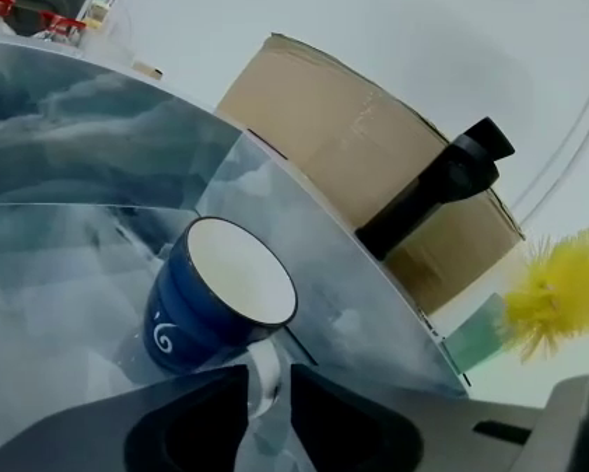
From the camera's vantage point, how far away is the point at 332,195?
35.5 cm

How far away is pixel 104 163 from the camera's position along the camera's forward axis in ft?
0.479

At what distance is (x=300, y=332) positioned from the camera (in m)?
0.237

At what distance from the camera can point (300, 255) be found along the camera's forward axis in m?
0.234

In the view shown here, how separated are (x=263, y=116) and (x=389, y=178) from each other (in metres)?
0.269

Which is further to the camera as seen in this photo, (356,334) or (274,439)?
(356,334)

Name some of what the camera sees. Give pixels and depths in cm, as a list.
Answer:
- cup [218,301]: 9.2 cm
- black faucet [435,186]: 21.3 cm

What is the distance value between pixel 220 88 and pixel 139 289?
0.521 m

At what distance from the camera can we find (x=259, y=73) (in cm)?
40.6

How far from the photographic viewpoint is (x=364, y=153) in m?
0.338

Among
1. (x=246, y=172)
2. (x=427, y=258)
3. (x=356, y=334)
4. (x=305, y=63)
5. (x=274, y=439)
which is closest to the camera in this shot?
(x=274, y=439)

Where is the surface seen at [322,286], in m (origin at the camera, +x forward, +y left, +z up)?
(0.226, -0.031, -0.054)

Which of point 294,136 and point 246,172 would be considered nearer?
point 246,172

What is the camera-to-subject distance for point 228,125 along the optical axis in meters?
0.231

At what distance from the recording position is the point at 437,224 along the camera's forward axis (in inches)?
11.81

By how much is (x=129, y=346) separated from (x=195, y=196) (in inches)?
8.65

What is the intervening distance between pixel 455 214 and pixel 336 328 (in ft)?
0.818

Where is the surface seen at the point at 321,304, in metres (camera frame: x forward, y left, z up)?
(0.228, -0.031, -0.076)
